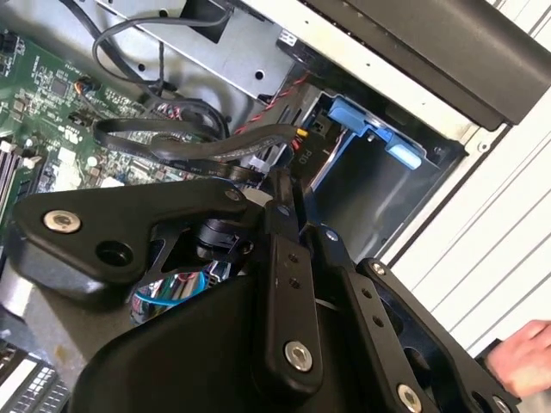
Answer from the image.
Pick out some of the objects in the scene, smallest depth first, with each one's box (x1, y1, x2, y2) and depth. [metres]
blue plastic drive bracket: [328, 96, 424, 170]; 0.147 m
green circuit board: [0, 27, 190, 240]; 0.296 m

